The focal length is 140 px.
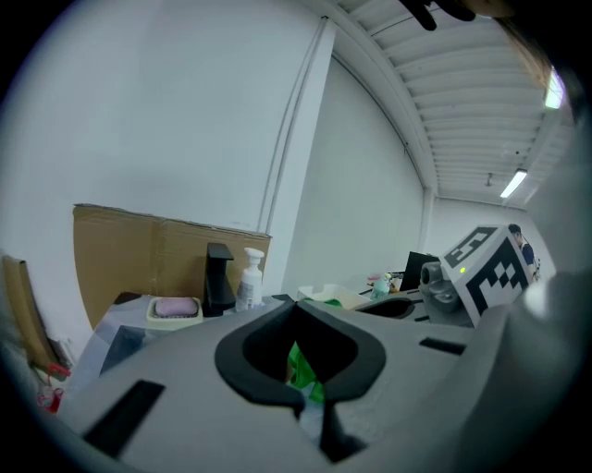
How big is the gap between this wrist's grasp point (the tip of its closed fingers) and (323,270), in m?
0.874

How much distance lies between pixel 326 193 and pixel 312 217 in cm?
18.6

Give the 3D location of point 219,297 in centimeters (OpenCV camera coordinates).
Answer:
(-11.9, 10.1, 19.4)

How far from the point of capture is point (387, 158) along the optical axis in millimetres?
1294

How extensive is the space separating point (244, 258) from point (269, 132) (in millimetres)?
428

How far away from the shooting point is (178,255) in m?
0.298

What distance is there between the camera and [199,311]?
25.4cm

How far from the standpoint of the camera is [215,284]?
0.229 m

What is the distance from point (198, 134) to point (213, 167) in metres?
0.112

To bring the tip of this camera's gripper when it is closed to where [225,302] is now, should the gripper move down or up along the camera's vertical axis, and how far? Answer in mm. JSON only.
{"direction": "down", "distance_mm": 51}

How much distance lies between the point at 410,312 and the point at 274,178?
1.520 ft

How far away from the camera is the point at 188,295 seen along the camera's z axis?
31.9 centimetres

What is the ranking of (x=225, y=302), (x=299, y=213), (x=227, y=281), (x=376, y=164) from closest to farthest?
(x=225, y=302)
(x=227, y=281)
(x=299, y=213)
(x=376, y=164)

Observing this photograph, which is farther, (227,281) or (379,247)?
(379,247)

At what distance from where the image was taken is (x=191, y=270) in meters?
0.321

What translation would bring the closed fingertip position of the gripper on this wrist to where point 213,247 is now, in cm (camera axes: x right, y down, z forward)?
(-18.0, -2.6, 15.8)

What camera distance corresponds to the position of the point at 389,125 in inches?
51.41

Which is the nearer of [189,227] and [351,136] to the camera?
[189,227]

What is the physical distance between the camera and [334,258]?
3.239 feet

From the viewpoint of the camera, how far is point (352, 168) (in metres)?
0.956

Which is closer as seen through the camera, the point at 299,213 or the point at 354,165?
the point at 299,213

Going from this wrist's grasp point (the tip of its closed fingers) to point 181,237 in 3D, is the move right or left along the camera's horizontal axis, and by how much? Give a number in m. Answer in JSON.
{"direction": "left", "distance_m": 0.299}

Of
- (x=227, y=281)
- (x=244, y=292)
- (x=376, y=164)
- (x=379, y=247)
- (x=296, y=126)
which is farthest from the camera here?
(x=379, y=247)

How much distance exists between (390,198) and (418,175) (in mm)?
1973

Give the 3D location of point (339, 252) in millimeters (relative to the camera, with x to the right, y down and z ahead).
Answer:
(328, 139, 1008)

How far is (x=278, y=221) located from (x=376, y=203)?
3.857 ft

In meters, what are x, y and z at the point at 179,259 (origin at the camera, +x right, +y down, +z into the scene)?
(-0.302, 0.066, 0.301)
